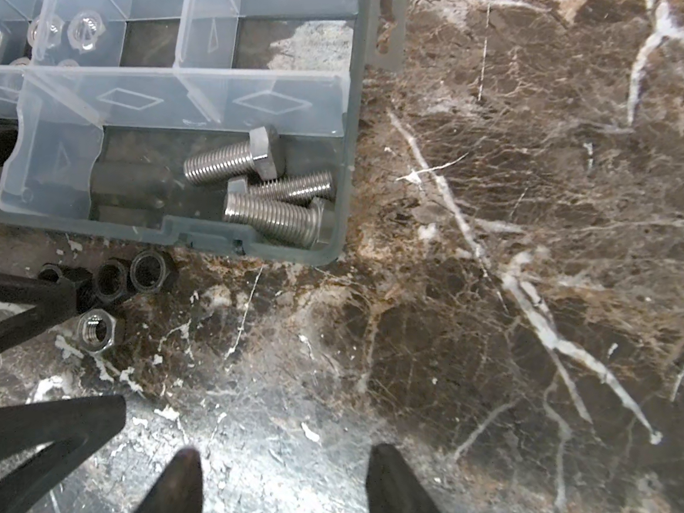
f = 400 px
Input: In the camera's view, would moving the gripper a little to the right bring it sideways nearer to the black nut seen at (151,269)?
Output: no
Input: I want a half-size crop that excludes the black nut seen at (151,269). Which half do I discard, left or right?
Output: left
